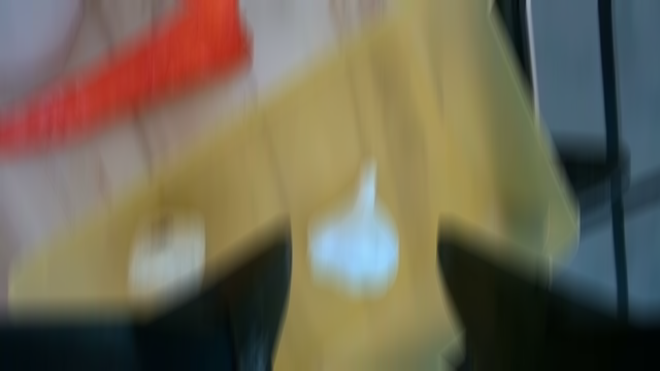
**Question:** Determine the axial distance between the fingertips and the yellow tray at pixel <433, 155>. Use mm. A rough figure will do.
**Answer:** 148 millimeters

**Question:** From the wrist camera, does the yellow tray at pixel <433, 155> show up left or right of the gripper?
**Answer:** Right

